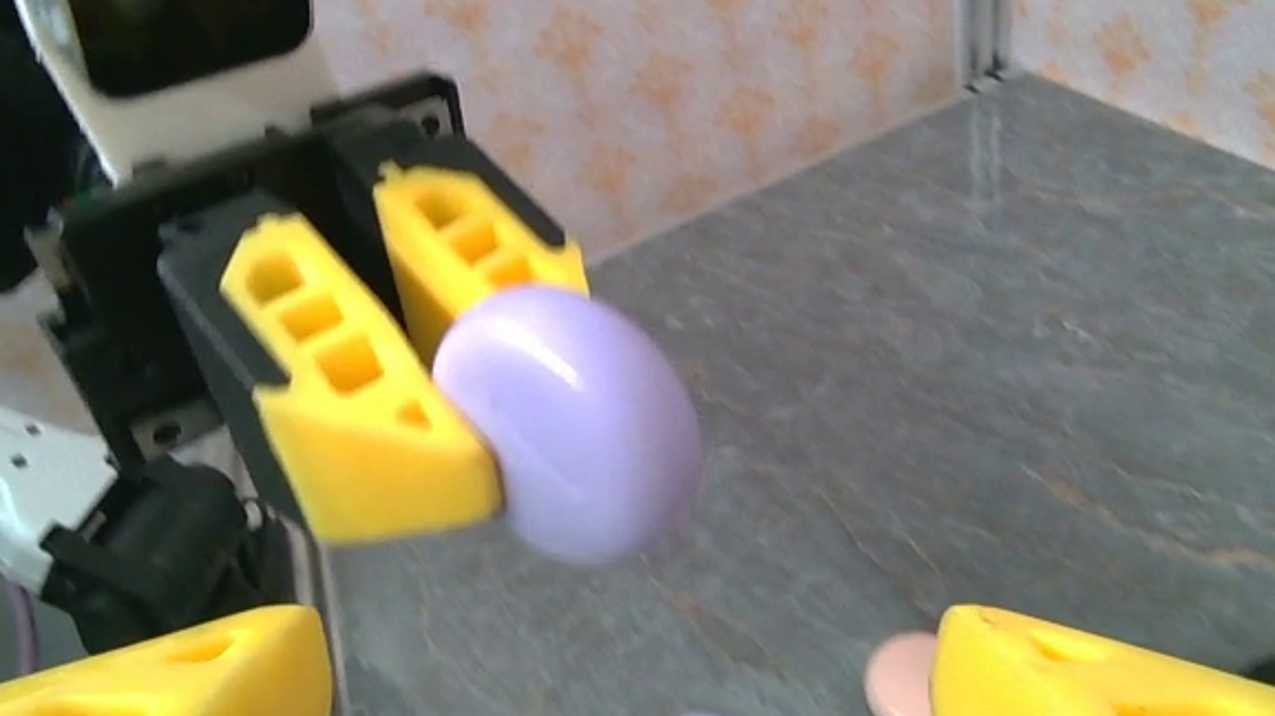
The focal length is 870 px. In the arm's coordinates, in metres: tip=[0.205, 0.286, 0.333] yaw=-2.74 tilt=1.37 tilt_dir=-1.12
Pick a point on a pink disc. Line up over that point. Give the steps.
Pink disc: pixel (904, 686)
Spot straight below the gripper: below the image
Error right in the image ≈ 0.054 m
Error up in the image ≈ 0.150 m
Image right, in the arm's axes = (cos(yaw), sin(yaw)) = (cos(-2.74), sin(-2.74)) = (-0.920, -0.391)
Image up, in the arm's axes = (-sin(yaw), cos(yaw)) = (0.391, -0.920)
Move = error right × image right + error up × image up = 0.054 × (-0.920, -0.391) + 0.150 × (0.391, -0.920) = (0.009, -0.159) m
New position = tip + move = (0.205, 0.286) + (0.009, -0.159) = (0.214, 0.127) m
Length of the move = √(0.009² + (-0.159)²) = 0.159 m
Already lined up (within 0.02 m)? 0.159 ≥ 0.02, so no
